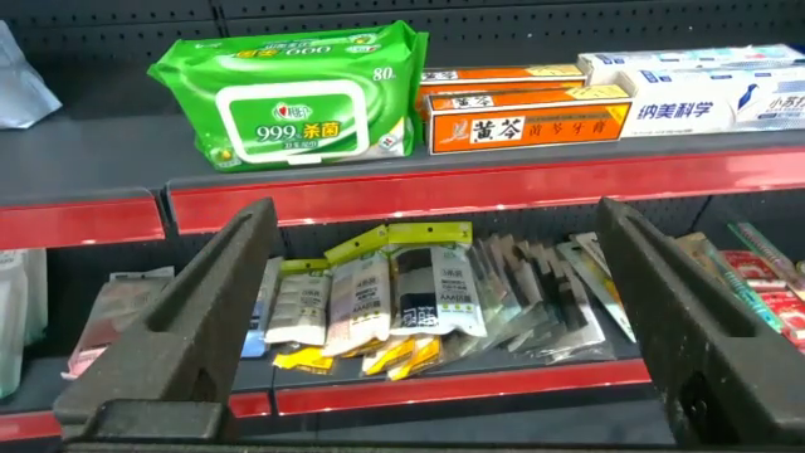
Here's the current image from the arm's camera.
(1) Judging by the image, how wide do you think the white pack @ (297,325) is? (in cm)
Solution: About 8.9 cm
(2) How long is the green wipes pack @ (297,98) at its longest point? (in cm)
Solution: About 19.7 cm
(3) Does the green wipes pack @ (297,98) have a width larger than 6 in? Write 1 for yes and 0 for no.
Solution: 0
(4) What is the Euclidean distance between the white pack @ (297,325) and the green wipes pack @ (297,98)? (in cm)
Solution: About 45.5 cm
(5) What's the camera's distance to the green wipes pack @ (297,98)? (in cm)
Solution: About 33.3 cm
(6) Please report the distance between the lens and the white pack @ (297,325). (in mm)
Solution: About 689 mm
